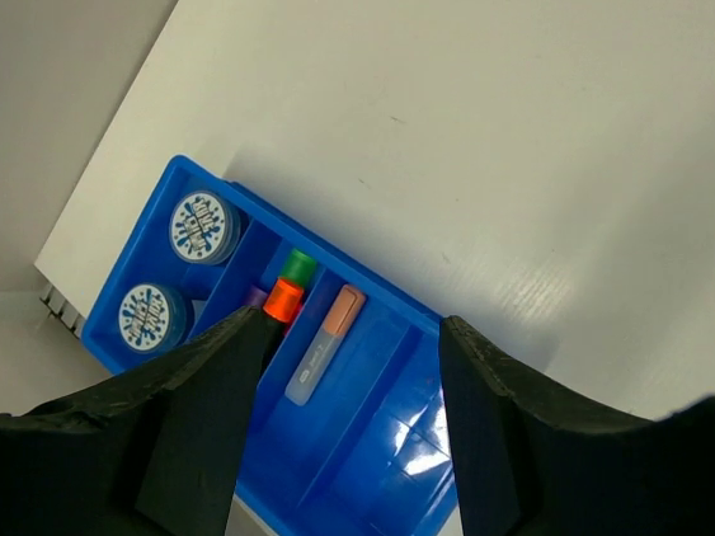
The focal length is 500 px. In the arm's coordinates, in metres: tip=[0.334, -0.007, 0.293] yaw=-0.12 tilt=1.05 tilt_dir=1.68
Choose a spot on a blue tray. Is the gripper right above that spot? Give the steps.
Blue tray: at (347, 473)
Spot straight below the gripper: (491, 329)
Offset right in the image: about -0.126 m
Offset up in the image: about -0.127 m
Image right, in the arm's axes = (cos(yaw), sin(yaw)) = (cos(-0.12), sin(-0.12)) = (0.993, -0.120)
Image up, in the arm's axes = (-sin(yaw), cos(yaw)) = (0.120, 0.993)
Move = offset right * image right + offset up * image up = -0.126 * (0.993, -0.120) + (-0.127) * (0.120, 0.993) = (-0.140, -0.111) m
Target = tip + move = (0.334, -0.007) + (-0.140, -0.111) = (0.194, -0.118) m
Distance to move = sqrt((-0.140)^2 + (-0.111)^2) = 0.179 m
Lined up (within 0.02 m)? 0.179 >= 0.02, so no
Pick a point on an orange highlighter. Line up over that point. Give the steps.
Orange highlighter: at (340, 315)
Spot straight below the gripper: (491, 329)
Offset right in the image: about -0.123 m
Offset up in the image: about 0.010 m
Image right, in the arm's axes = (cos(yaw), sin(yaw)) = (cos(-0.12), sin(-0.12)) = (0.993, -0.120)
Image up, in the arm's axes = (-sin(yaw), cos(yaw)) = (0.120, 0.993)
Move = offset right * image right + offset up * image up = -0.123 * (0.993, -0.120) + 0.010 * (0.120, 0.993) = (-0.121, 0.025) m
Target = tip + move = (0.334, -0.007) + (-0.121, 0.025) = (0.213, 0.018) m
Distance to move = sqrt((-0.121)^2 + 0.025^2) = 0.124 m
Lined up to begin with (within 0.02 m)? 0.124 >= 0.02, so no
